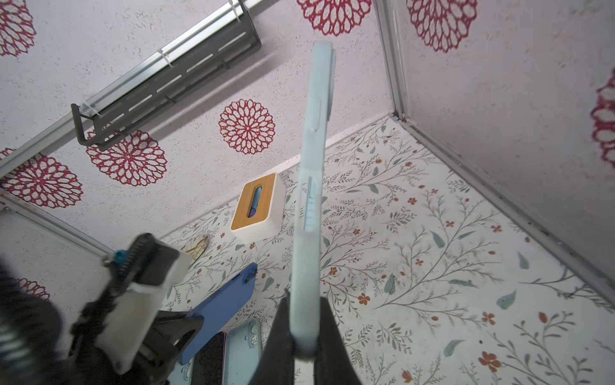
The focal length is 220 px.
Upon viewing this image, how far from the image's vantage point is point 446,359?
0.273 metres

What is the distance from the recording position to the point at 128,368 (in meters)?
0.174

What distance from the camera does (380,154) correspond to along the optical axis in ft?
1.889

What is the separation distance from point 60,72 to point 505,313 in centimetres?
97.5

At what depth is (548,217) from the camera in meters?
0.353

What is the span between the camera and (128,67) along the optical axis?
537mm

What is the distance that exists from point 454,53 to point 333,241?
0.415 meters

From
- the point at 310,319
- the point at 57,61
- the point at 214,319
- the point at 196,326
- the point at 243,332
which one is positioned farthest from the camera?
the point at 57,61

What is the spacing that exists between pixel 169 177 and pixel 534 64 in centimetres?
89.1

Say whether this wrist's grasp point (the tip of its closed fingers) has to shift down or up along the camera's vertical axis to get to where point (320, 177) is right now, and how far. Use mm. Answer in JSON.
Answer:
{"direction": "up", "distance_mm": 54}

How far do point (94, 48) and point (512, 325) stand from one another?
91.7 cm

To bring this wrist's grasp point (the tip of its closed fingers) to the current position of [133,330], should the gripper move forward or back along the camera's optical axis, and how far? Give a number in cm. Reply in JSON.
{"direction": "forward", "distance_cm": 8.8}

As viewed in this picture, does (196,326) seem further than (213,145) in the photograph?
No

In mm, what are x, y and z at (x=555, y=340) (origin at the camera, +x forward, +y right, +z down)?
(245, 286, 165)

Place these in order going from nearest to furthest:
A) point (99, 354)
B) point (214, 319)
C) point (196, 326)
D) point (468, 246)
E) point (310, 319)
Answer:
point (310, 319), point (99, 354), point (196, 326), point (214, 319), point (468, 246)

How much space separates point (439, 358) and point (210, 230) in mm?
645

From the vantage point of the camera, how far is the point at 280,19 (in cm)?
53.3

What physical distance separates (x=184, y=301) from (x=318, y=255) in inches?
24.24

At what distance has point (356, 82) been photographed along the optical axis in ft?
2.137

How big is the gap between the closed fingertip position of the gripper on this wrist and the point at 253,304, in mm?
414

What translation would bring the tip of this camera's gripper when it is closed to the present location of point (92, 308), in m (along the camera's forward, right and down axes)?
(0.095, -0.188, 0.050)

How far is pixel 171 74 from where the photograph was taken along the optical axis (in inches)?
20.36

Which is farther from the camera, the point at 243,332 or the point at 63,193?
the point at 63,193

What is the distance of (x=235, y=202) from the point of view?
73.9cm

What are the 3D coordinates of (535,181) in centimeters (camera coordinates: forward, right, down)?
(35.5, 38.0, -0.9)

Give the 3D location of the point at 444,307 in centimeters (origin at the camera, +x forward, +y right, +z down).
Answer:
(30.8, 19.9, 16.2)

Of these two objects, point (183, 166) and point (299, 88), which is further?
point (183, 166)
